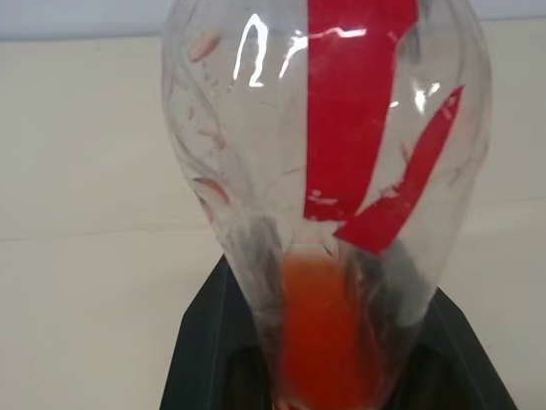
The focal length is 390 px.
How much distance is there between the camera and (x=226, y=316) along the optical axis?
6.6 cm

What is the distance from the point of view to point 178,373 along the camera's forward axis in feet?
0.19

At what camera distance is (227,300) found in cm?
6.9

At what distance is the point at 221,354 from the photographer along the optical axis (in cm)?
6.1

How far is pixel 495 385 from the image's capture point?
0.06 m

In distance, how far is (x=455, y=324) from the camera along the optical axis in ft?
0.23

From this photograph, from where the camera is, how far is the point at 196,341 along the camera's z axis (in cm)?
6.3

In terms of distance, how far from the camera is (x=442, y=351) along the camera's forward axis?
0.06 metres

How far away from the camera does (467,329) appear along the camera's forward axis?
0.07m
